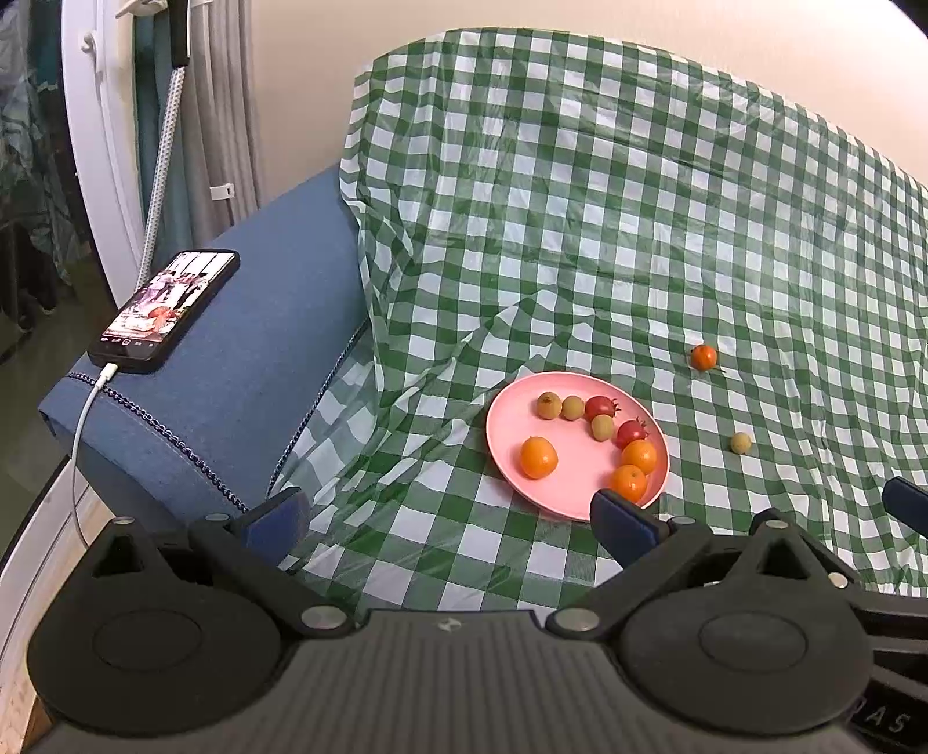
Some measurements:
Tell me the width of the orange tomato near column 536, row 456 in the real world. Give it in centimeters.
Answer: 3.5 cm
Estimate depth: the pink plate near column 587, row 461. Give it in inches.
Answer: 16.6 in
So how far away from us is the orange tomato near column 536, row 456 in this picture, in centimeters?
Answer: 39.2 cm
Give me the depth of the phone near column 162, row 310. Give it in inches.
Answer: 11.0 in
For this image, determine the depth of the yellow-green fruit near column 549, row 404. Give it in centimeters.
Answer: 45.1 cm
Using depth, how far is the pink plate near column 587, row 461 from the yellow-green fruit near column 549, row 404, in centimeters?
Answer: 7.4 cm
